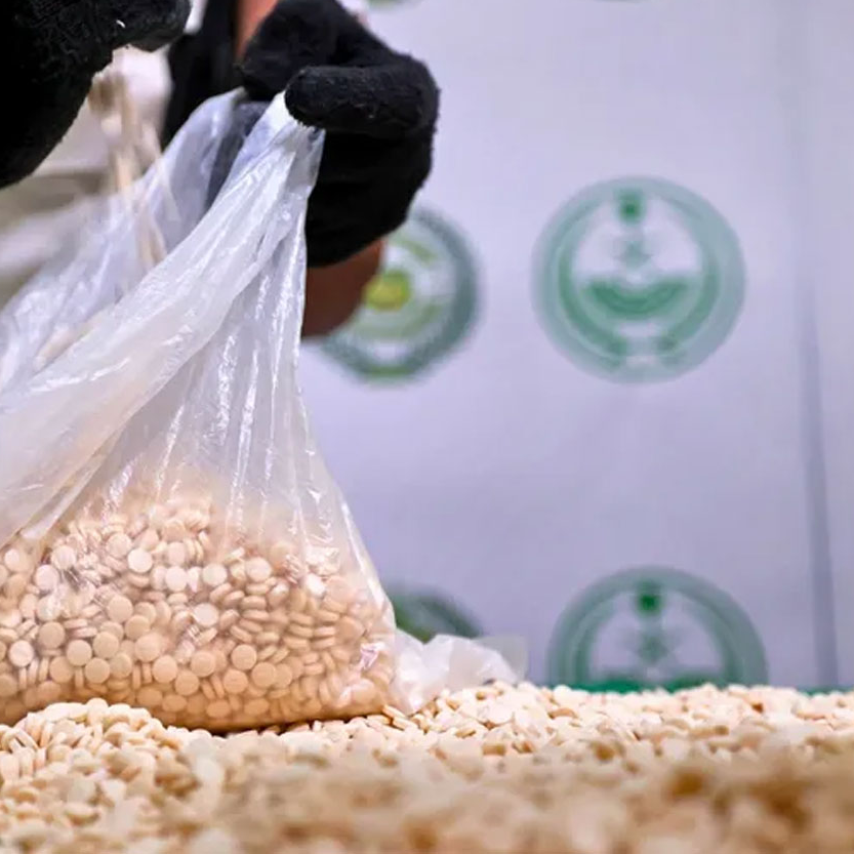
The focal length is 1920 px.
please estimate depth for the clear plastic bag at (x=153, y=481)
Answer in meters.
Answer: 0.731
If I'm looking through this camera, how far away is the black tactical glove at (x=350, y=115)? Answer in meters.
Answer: 0.754
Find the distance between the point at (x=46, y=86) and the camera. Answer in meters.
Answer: 0.746
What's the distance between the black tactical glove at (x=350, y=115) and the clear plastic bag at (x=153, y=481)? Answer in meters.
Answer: 0.164
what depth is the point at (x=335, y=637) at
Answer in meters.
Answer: 0.720
